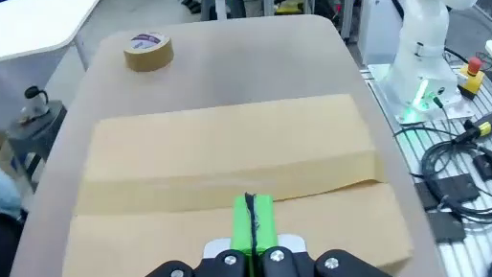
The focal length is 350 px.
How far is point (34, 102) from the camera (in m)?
1.377
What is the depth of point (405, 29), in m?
0.701
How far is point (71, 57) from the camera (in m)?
2.592
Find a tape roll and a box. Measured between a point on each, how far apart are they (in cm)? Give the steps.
Tape roll: pixel (149, 52), depth ≈ 70.2 cm
Box: pixel (231, 173), depth ≈ 38.7 cm
Difference across the image ≈ 25.9 cm
Depth difference = 70.2 − 38.7 = 31.5 cm
Distance = √(difference across the image² + depth difference²) = √(25.9² + 31.5²) = 40.8 cm
